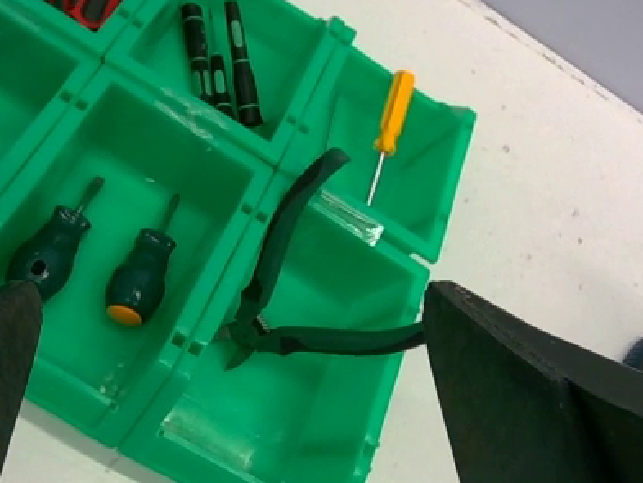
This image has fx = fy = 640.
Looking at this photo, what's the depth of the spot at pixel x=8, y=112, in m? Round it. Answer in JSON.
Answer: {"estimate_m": 0.39}
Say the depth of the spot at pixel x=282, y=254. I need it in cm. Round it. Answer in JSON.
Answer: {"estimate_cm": 38}
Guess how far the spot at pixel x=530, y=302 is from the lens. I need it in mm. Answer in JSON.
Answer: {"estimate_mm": 555}
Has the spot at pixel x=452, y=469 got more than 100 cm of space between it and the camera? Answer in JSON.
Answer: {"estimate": false}
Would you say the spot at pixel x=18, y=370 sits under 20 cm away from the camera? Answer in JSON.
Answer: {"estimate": true}
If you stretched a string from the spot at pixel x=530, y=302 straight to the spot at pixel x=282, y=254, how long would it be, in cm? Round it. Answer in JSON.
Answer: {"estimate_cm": 27}
